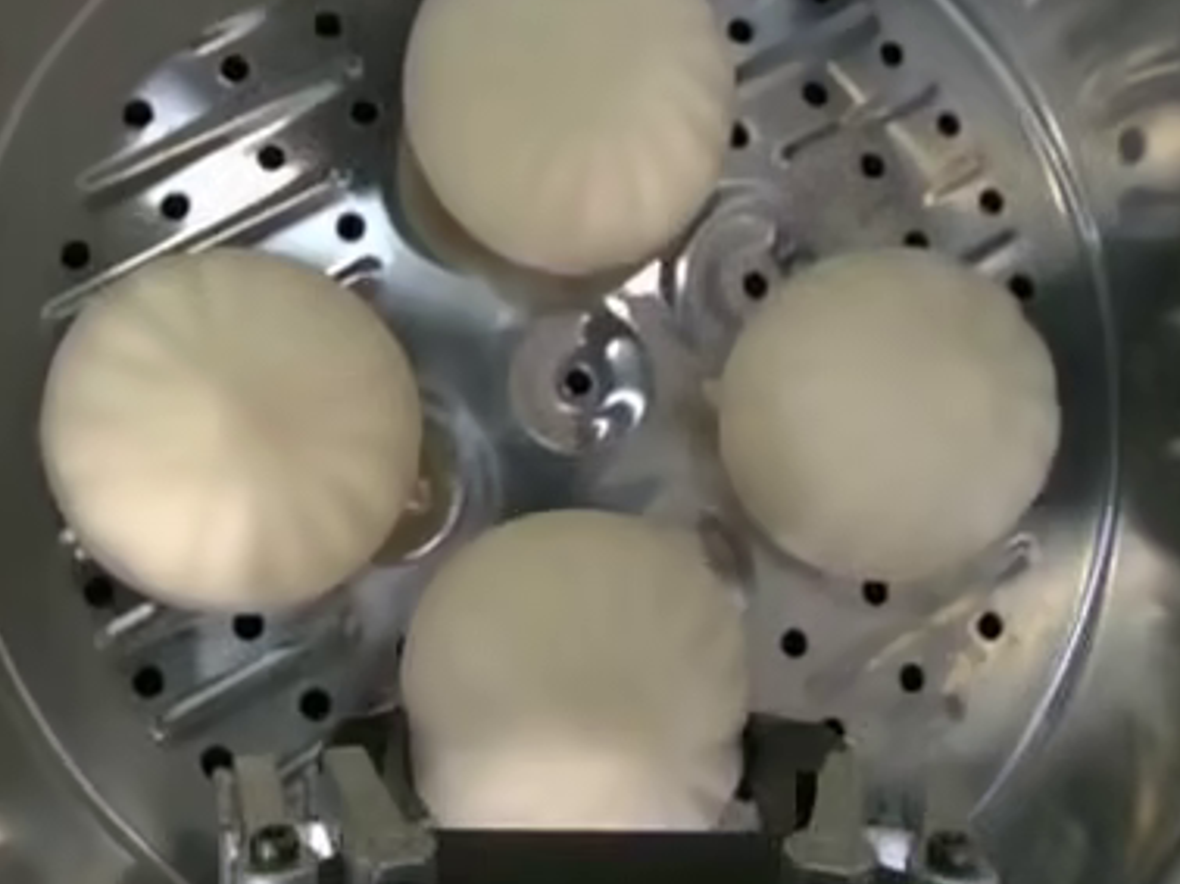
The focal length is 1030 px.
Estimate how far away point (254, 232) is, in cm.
23.9
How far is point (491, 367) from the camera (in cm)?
24.2
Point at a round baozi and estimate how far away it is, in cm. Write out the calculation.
Pixel: (575, 673)
Endpoints: (401, 670), (744, 670)
Size in pixels = 744 - 401 = 343 px
Real size: about 7.8 cm
Distance = focal length * real size / size in pixels = 1030 * 7.8 / 343 = 23.4 cm
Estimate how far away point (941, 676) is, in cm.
24.7
